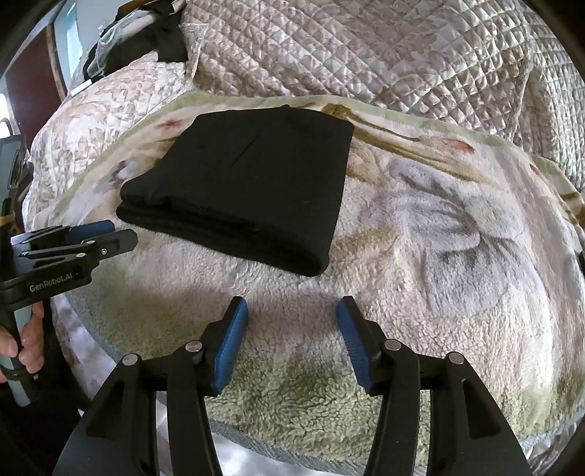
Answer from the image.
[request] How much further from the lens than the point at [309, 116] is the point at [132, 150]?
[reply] The point at [132, 150] sits 7.0 cm further back.
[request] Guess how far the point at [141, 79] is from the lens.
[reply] Approximately 31.7 cm.
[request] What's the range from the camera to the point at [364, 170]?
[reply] Depth: 20.3 cm.
